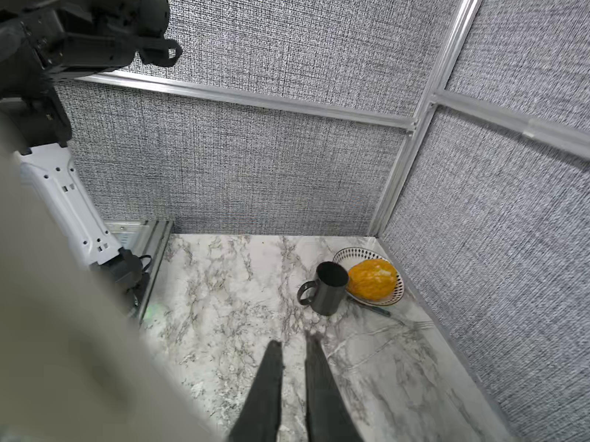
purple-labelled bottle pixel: purple-labelled bottle not found
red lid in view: N
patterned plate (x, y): (355, 252)
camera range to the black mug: 23 inches
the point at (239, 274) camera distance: 26 inches
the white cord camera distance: not in view
